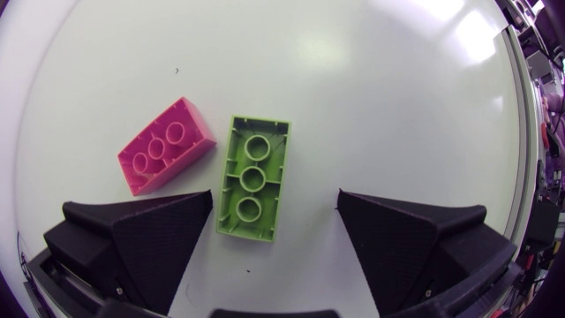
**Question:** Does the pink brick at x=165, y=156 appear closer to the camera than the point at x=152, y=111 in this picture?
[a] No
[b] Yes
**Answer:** b

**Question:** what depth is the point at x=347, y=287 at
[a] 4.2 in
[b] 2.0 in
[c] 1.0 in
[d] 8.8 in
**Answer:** a

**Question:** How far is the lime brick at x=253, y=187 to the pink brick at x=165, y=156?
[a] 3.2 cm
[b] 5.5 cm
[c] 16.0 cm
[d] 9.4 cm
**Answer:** b

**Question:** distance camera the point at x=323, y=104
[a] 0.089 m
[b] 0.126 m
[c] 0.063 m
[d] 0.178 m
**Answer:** b

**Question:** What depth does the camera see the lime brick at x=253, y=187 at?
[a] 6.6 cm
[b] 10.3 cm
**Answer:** b

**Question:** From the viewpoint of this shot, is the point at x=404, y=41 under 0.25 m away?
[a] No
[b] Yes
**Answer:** b

